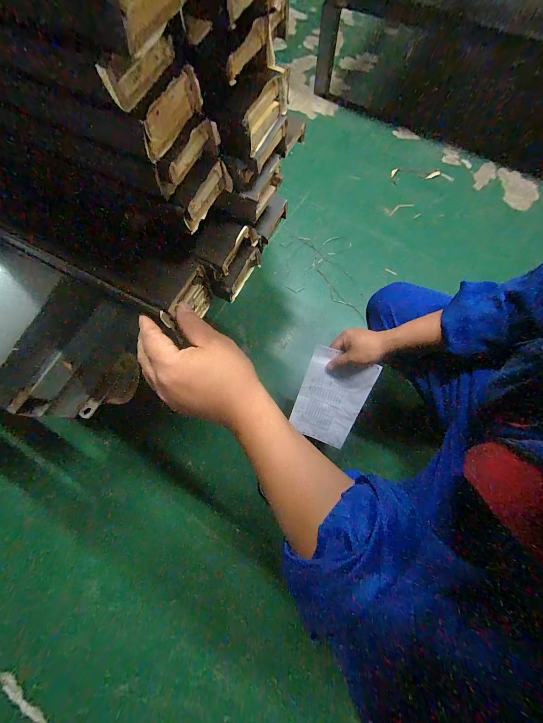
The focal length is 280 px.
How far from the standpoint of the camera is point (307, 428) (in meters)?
0.684

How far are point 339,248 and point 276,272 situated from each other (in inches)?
9.54

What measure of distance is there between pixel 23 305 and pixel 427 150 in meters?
1.390

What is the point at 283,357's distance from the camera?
0.825 m

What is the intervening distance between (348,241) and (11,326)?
0.947 meters

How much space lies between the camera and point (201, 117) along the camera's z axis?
220 millimetres

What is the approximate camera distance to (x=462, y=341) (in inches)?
17.15

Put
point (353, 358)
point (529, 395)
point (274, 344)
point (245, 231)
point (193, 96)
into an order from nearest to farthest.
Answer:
point (193, 96) → point (245, 231) → point (529, 395) → point (353, 358) → point (274, 344)

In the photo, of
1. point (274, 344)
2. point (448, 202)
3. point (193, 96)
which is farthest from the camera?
point (448, 202)

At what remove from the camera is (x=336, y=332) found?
875 millimetres

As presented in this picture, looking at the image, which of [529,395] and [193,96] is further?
[529,395]

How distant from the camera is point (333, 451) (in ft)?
2.260

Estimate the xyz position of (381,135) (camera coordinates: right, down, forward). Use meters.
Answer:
(0.453, -0.934, 1.147)

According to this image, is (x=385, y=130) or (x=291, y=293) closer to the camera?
(x=291, y=293)

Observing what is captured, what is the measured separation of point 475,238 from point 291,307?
805 mm

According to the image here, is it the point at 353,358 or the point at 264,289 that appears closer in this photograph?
the point at 353,358

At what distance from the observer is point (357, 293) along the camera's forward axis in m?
0.920

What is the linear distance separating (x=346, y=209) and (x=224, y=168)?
894mm

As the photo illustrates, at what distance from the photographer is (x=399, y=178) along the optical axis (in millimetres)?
1029

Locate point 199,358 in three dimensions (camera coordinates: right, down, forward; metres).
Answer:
(-0.063, -0.002, 0.246)

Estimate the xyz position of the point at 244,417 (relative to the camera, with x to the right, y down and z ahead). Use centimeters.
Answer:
(-2.4, 5.0, 25.2)

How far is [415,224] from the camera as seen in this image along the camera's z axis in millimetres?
1047

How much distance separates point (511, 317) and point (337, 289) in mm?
572
